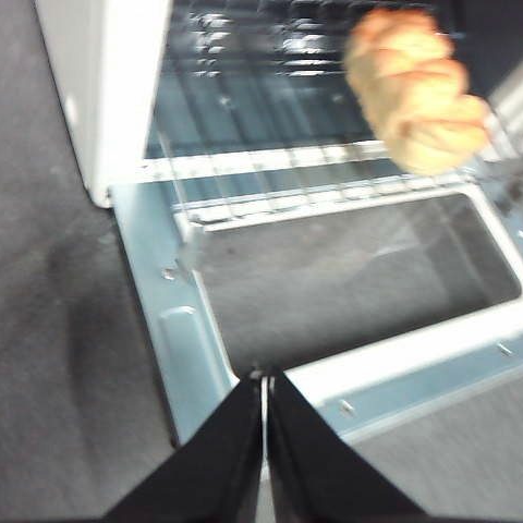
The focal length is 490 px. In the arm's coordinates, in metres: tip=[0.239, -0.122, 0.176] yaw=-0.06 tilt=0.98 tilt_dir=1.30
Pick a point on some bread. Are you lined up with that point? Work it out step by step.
Bread: at (408, 86)
Going straight down, the gripper lands at: (177, 472)
Error right in the picture ≈ 0.093 m
Error up in the picture ≈ 0.188 m
Picture right, in the arm's axes = (cos(yaw), sin(yaw)) = (cos(-0.06), sin(-0.06)) = (0.998, -0.060)
Picture up, in the arm's axes = (-sin(yaw), cos(yaw)) = (0.060, 0.998)
Move = error right × picture right + error up × picture up = 0.093 × (0.998, -0.060) + 0.188 × (0.060, 0.998) = (0.104, 0.182) m
Target = tip + move = (0.239, -0.122) + (0.104, 0.182) = (0.343, 0.060) m
Distance to move = √(0.104² + 0.182²) = 0.210 m
Lined up (within 0.02 m)? 0.210 ≥ 0.02, so no
